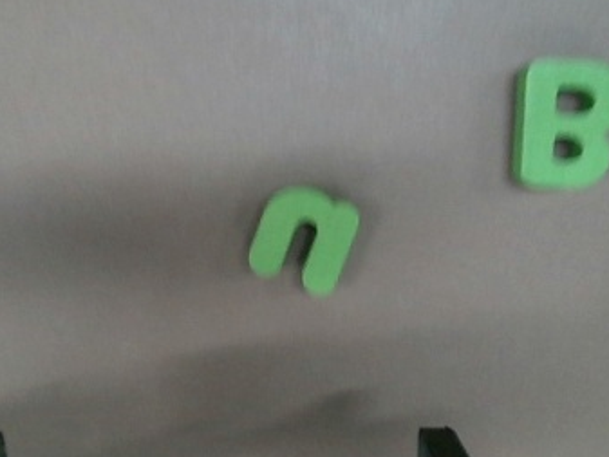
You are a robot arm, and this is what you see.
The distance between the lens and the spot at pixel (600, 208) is 7 inches.
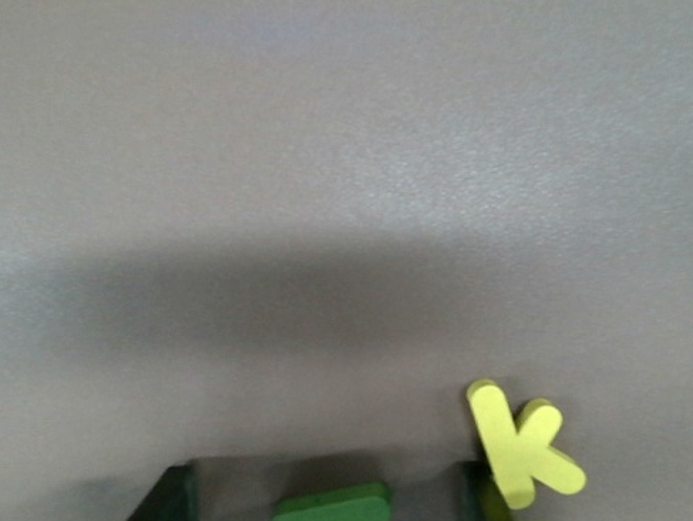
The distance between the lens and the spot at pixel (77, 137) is 6 inches.
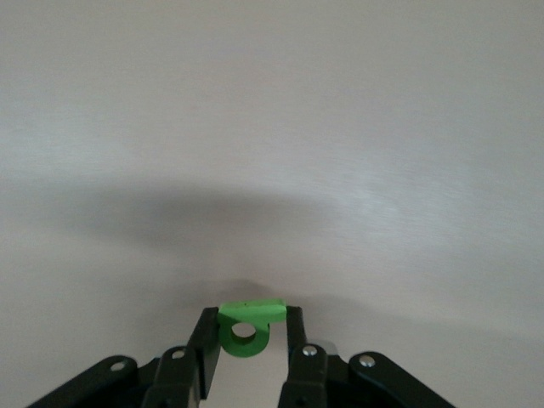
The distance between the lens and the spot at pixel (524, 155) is 8 inches.
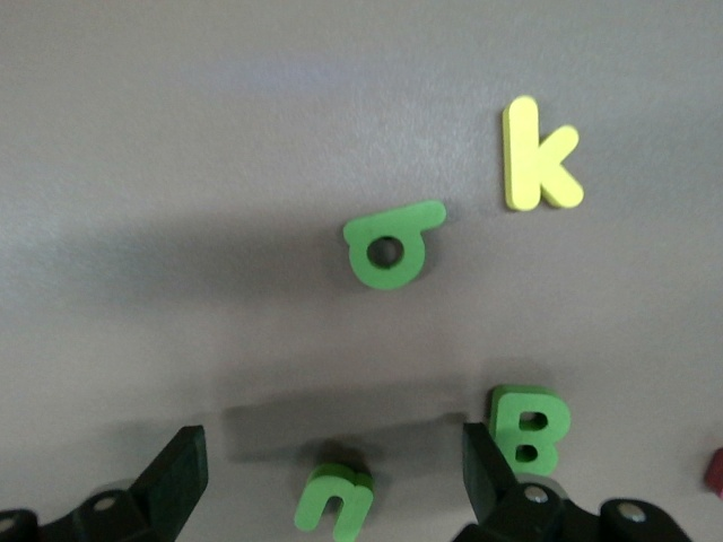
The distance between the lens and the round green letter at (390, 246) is 6 inches.
